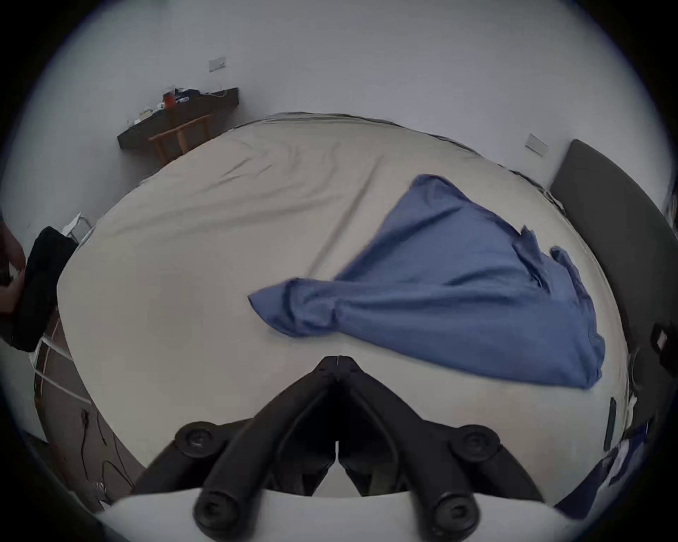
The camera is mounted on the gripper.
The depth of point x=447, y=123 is 83.6 cm.
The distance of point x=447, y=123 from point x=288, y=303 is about 128.6 cm.
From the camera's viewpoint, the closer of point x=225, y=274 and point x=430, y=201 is point x=225, y=274.
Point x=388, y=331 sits 19.9 cm from the camera.
